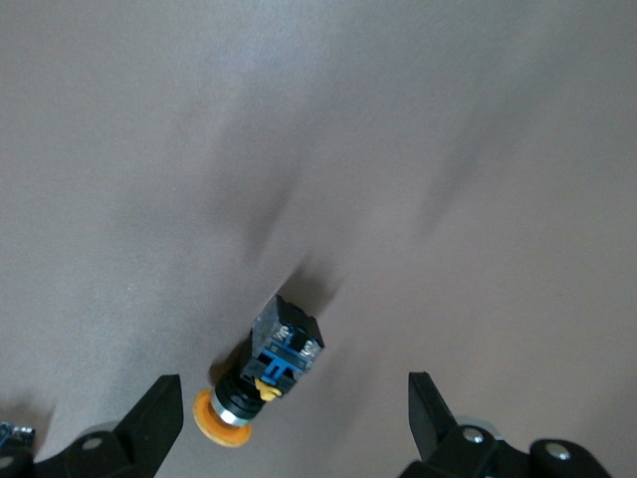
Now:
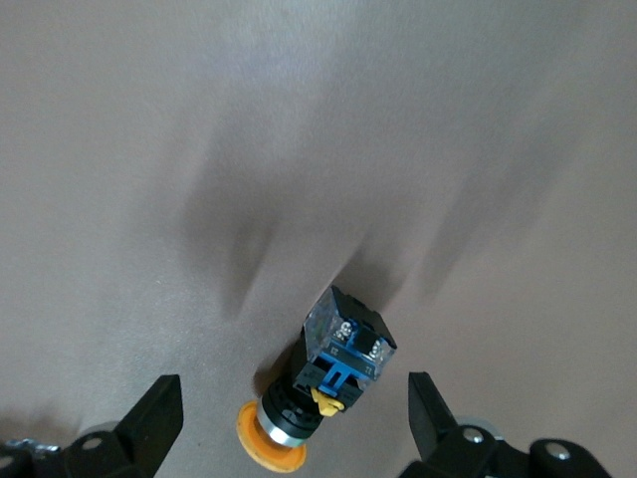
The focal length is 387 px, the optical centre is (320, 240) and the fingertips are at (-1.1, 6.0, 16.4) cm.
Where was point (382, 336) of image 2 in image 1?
[313, 337]
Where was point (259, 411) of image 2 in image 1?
[212, 397]
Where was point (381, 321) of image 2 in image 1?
[315, 324]
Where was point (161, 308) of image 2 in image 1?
[131, 310]
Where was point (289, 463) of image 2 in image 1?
[236, 439]
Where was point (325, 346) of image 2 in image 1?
[266, 345]
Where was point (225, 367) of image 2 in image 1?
[185, 361]
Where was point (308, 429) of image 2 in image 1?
[251, 411]
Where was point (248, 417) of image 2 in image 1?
[203, 402]
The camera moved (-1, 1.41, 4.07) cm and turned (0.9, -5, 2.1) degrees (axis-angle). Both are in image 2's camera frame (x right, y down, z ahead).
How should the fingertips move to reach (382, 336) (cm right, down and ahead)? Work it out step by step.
Match in image 1: (313, 337)
Lens distortion: small
Corrected for the turn = (313, 337) rotated by (-0.9, 5, -2.1) degrees = (351, 343)
Shift in x = 351 − 382 = -31 px
Pixels from centre = 351 − 320 = 31 px
Depth = (focal length × move right − pixels from centre × move ahead) / shift = (387 × (-1) − 31 × 4.07) / (-31) = (-387 − 126.17) / (-31) = -513.17 / (-31) = 16.6 cm
Right of the camera = (x − centre x) × depth / focal length = (382 − 320) × 16.6 / 387 = 2.7 cm
Down from the camera = (y − centre y) × depth / focal length = (336 − 240) × 16.6 / 387 = 4.1 cm
From the fingertips = (right, down, depth) − fingertips = (2.7, 4.1, 16.6) − (-1.1, 6.0, 16.4) = (3.8, -1.9, 0.2) cm
Between the fingers? no
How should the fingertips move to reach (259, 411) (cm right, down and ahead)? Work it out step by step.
Match in image 1: (212, 397)
Lens distortion: small
Corrected for the turn = (212, 397) rotated by (-0.9, 5, -2.1) degrees = (253, 404)
Shift in y = 404 − 411 = -7 px, too small to triangulate
Depth by eye ≈ 17.7 cm
Right of the camera = (x − centre x) × depth / focal length = (259 − 320) × 17.7 / 387 = -2.8 cm
Down from the camera = (y − centre y) × depth / focal length = (411 − 240) × 17.7 / 387 = 7.8 cm
From the fingertips = (right, down, depth) − fingertips = (-2.8, 7.8, 17.7) − (-1.1, 6.0, 16.4) = (-1.7, 1.8, 1.3) cm
Between the fingers? no
